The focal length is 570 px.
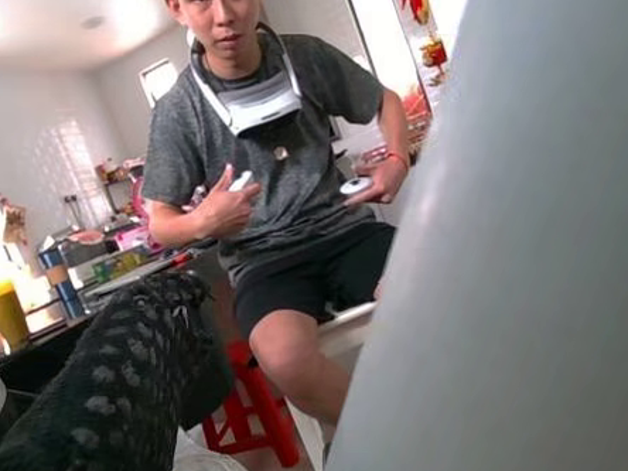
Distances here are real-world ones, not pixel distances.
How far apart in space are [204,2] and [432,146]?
99.6 cm

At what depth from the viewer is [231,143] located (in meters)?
1.033

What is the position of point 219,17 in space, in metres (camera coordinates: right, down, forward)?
(-0.157, -0.363, 0.954)

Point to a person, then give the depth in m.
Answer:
(259, 176), 1.038 m

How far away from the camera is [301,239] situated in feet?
3.403

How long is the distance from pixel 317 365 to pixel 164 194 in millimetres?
411

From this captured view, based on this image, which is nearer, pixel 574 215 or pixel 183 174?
pixel 574 215

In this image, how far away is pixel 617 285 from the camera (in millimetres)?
42

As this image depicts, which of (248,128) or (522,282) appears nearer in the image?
(522,282)

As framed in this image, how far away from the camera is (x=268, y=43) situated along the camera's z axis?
103.1 cm

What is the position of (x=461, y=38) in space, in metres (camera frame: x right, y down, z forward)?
(0.017, -0.023, 0.068)

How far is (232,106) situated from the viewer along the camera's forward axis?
1023mm

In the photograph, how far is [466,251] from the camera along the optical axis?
44 mm

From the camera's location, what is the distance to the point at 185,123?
3.345ft

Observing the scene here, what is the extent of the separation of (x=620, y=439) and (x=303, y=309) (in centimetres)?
94.0

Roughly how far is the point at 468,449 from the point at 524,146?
0.92 inches

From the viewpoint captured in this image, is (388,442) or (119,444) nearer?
(388,442)

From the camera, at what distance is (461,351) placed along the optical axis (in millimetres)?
44
